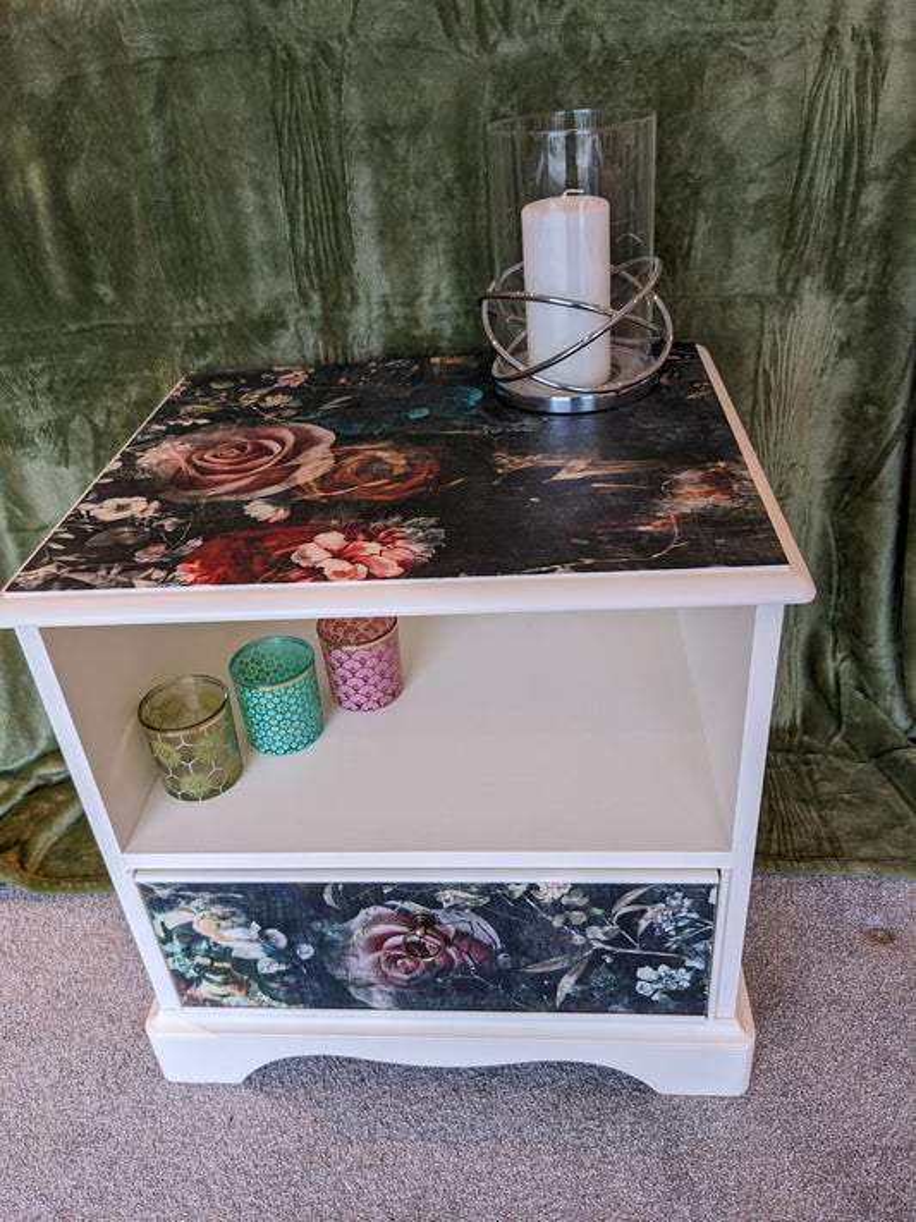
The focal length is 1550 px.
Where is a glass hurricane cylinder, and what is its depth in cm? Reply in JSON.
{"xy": [574, 260], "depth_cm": 110.4}
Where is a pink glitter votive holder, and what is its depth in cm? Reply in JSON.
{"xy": [361, 660], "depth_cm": 116.6}
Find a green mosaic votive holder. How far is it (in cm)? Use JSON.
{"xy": [191, 736], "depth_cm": 109.6}
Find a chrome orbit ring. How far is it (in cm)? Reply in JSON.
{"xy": [624, 348], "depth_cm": 120.2}
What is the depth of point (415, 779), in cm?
113.2
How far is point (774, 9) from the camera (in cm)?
113.4
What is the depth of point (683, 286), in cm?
125.1
